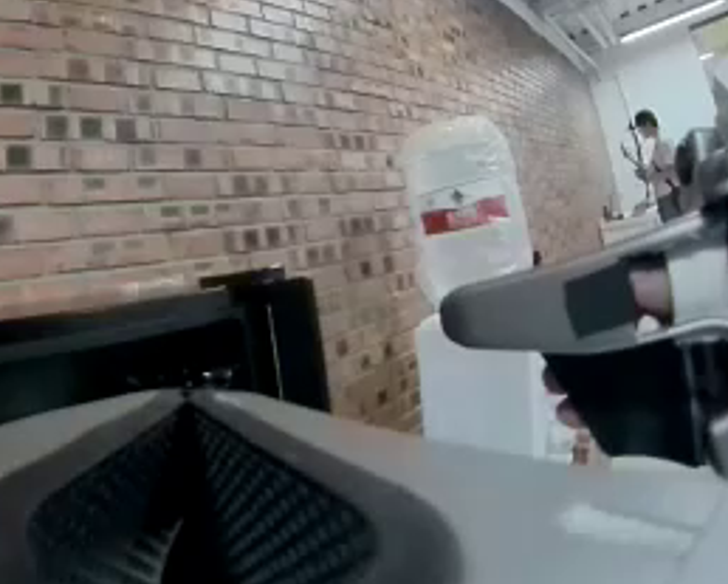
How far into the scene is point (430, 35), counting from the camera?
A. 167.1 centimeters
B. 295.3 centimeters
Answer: A. 167.1 centimeters
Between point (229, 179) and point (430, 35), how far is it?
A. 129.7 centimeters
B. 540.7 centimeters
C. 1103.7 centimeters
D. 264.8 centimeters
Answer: A. 129.7 centimeters
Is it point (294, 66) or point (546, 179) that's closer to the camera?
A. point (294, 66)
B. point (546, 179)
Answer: A. point (294, 66)
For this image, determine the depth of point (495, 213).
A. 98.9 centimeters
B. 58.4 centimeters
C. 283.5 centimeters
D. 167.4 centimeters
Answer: A. 98.9 centimeters
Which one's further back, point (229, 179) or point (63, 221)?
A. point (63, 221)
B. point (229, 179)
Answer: B. point (229, 179)
